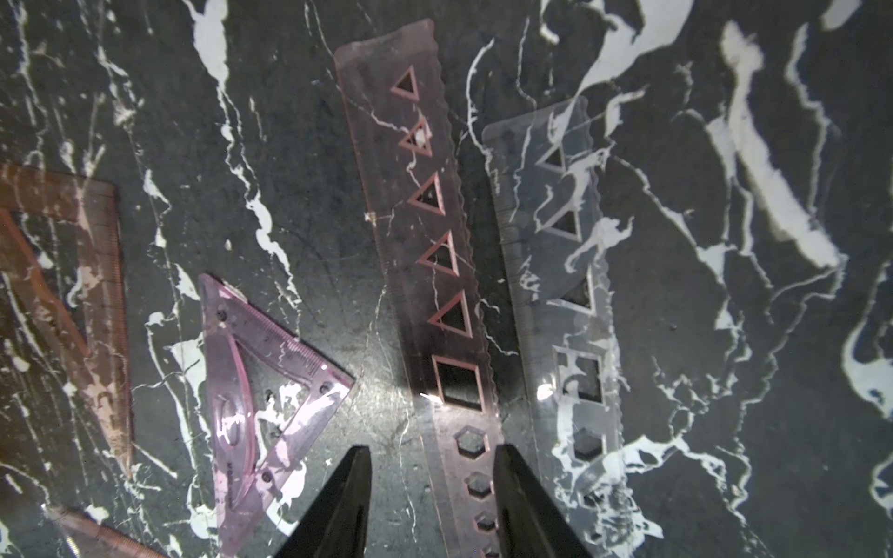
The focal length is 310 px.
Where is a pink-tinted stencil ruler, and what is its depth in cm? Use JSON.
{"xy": [389, 68], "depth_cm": 9.5}
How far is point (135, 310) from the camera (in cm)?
12.3
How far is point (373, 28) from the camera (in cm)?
9.3
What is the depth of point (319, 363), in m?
0.118
